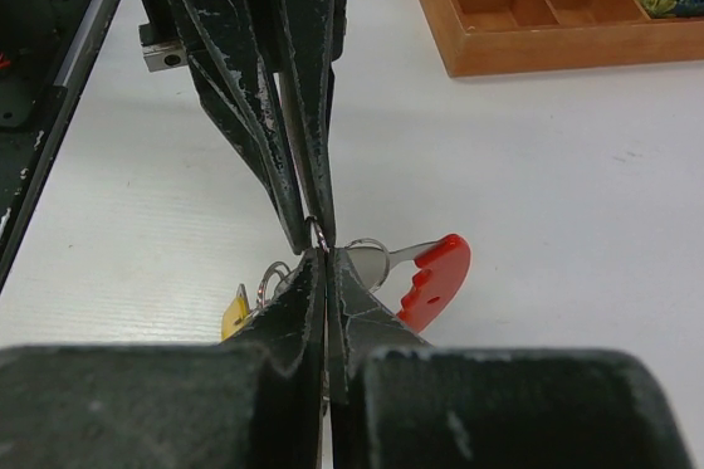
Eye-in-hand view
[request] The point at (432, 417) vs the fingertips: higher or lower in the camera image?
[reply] The point at (432, 417) is lower in the camera image.
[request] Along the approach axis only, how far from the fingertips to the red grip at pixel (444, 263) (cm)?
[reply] 1.8 cm or so.
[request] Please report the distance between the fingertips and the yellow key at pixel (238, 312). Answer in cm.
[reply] Around 16.2 cm to the yellow key at pixel (238, 312).
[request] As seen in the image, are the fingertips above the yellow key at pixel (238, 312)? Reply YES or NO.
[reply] YES.
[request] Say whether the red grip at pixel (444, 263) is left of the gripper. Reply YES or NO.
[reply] NO
